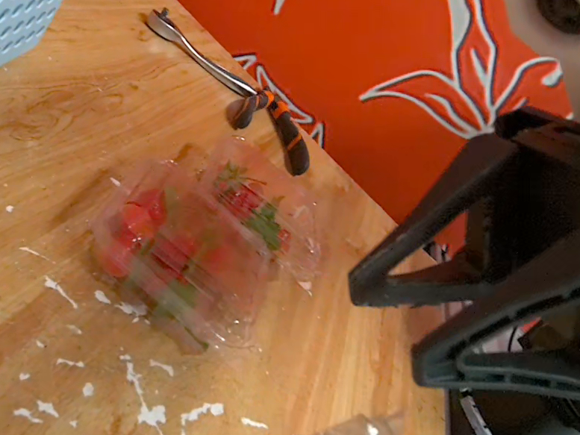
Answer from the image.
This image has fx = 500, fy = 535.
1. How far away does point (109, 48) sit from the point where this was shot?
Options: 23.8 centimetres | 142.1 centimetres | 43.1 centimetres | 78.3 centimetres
43.1 centimetres
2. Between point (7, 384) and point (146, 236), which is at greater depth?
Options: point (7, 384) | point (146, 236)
point (146, 236)
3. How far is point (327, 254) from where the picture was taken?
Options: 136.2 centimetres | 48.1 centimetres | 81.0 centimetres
48.1 centimetres
